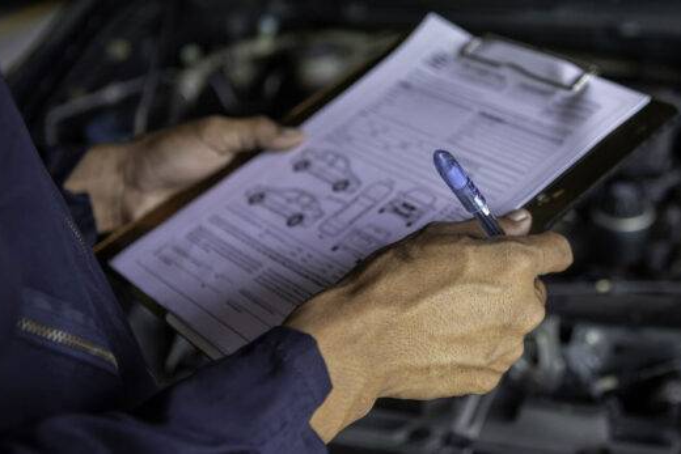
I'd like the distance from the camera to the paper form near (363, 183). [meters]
It's 0.908 meters away.
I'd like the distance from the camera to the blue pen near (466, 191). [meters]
It's 0.801 meters away.
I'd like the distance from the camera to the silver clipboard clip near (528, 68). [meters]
It's 0.976 meters away.
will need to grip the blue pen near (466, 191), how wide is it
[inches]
Just about 0.5 inches.
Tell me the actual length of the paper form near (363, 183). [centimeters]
Approximately 31.7 centimeters.
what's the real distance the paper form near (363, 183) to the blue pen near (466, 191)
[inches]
5.0 inches
